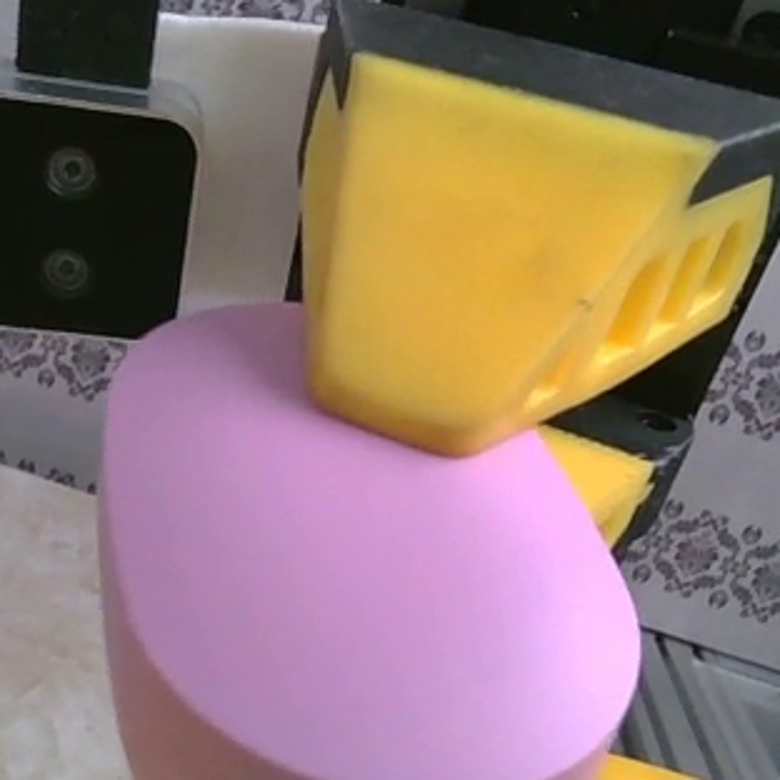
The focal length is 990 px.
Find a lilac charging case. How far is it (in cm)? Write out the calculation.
Pixel: (376, 641)
Opposite edges: (106, 617), (636, 617)
Apparent size = 636 - 106 = 530 px
Actual size ≈ 4.0 cm
Depth = focal length * actual size / apparent size = 990 * 4.0 / 530 = 7.5 cm
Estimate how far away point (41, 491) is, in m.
0.690
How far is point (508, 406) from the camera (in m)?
0.080
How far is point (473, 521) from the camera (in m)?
0.078
